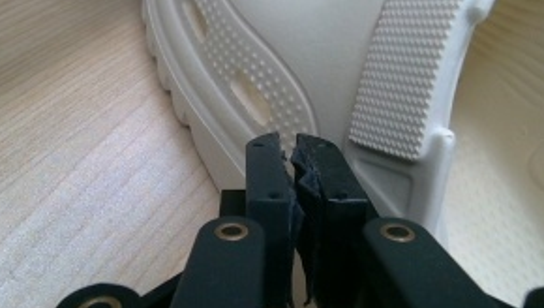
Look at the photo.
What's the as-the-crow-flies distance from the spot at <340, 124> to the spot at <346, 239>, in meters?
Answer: 0.037
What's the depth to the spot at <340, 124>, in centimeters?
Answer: 10.6
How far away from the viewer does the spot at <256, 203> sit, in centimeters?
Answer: 7.7
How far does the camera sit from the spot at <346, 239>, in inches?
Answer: 3.1
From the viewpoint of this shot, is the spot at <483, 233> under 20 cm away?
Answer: yep
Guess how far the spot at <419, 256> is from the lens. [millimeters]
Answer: 65
